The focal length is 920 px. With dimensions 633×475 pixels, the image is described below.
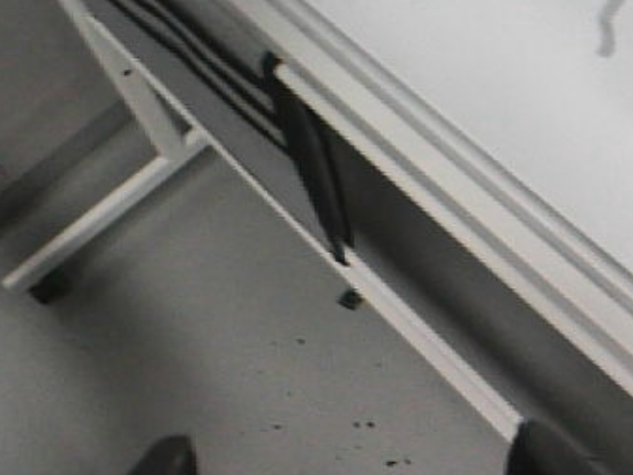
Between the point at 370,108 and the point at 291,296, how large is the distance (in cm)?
88.4

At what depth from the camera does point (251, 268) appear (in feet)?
4.408

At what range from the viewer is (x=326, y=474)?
1194mm

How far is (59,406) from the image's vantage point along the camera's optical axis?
1.308 metres

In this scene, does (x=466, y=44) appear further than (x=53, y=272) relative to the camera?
No

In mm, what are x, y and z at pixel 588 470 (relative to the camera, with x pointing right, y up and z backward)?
(29, -25, -98)

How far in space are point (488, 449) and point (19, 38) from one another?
775 mm

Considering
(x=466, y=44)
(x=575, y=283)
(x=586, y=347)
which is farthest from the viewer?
(x=586, y=347)

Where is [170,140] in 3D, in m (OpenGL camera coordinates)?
(-0.206, 0.137, -1.319)

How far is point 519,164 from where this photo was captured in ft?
1.127

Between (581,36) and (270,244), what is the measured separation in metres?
1.115

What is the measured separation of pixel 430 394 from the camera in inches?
47.77

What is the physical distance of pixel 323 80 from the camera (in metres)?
0.460

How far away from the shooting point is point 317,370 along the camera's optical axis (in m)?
1.259

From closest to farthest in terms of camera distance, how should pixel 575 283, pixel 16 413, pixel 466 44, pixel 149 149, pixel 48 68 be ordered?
pixel 466 44 → pixel 575 283 → pixel 48 68 → pixel 16 413 → pixel 149 149

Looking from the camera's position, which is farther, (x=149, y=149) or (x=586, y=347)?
(x=149, y=149)

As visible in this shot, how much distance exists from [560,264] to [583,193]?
0.082 meters

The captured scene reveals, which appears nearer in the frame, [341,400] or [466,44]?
[466,44]

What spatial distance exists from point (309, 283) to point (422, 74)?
969mm

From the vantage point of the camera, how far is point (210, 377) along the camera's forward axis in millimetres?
1284

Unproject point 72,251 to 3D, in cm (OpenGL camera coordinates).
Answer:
(-35.0, -2.0, -134.7)

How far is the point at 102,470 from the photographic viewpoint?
1.254 meters

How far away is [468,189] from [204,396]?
3.017 feet
